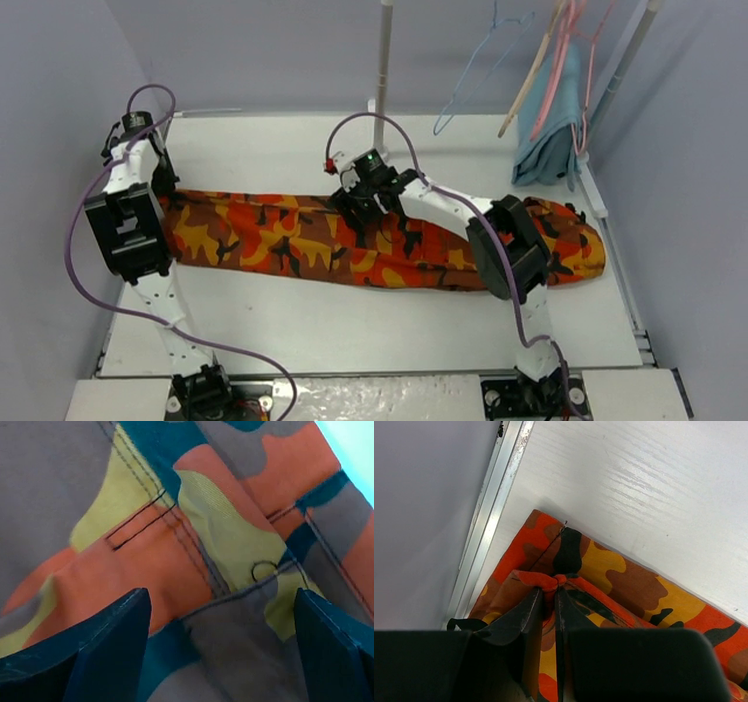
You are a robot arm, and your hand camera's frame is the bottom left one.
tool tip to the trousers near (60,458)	8.8 centimeters
